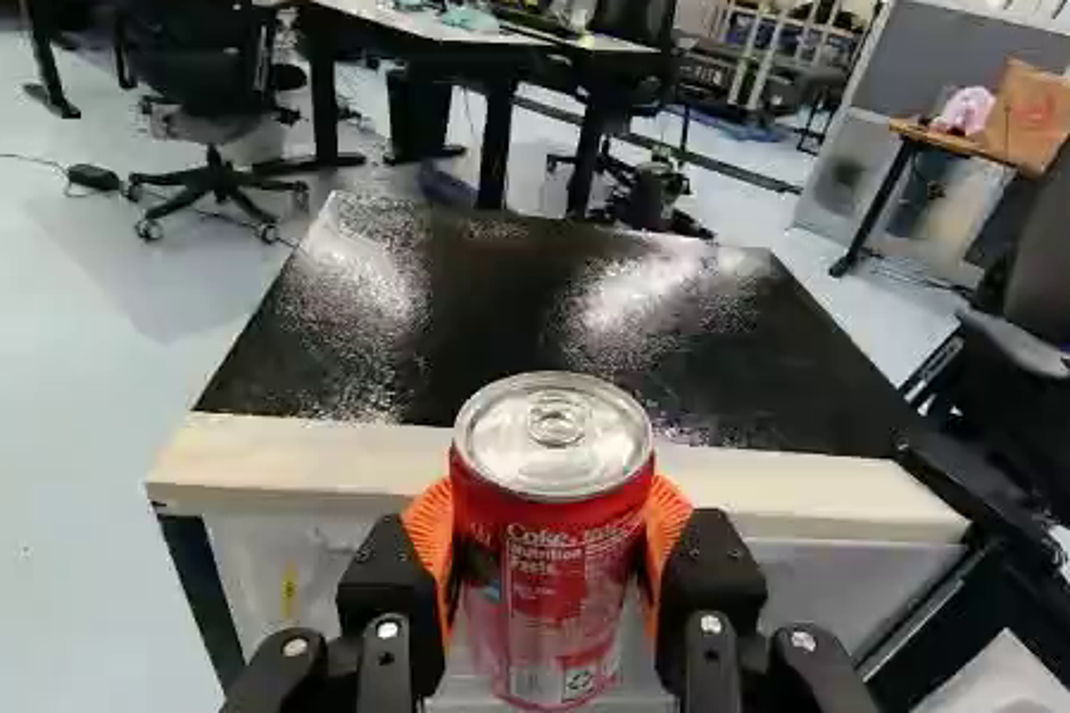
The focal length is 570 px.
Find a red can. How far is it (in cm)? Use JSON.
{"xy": [552, 459], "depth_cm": 16.1}
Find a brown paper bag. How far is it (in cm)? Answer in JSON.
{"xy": [1037, 108], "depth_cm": 215.0}
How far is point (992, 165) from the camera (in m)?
2.789
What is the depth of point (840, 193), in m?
3.212
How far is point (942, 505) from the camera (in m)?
0.330
